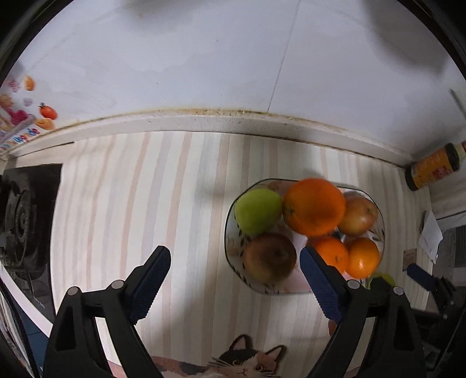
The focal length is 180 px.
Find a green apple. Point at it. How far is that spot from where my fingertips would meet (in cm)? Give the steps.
Where the fingertips would meet: at (233, 243), depth ≈ 13.1 cm
Green apple: at (258, 209), depth ≈ 19.2 cm
Forward = object depth - fingertip depth = 19.2 - 13.1 = 6.1 cm
Right of the fingertips ≈ 2.6 cm
Down from the fingertips ≈ -2.2 cm
Total distance = sqrt(forward^2 + right^2 + down^2) = sqrt(6.1^2 + 2.6^2 + (-2.2)^2) = 7.0 cm
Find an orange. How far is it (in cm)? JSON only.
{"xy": [314, 205], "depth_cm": 17.8}
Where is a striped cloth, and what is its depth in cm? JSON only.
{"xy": [131, 193], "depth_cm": 25.2}
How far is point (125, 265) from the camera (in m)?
0.223
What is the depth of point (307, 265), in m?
0.098
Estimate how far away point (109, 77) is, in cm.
15.8
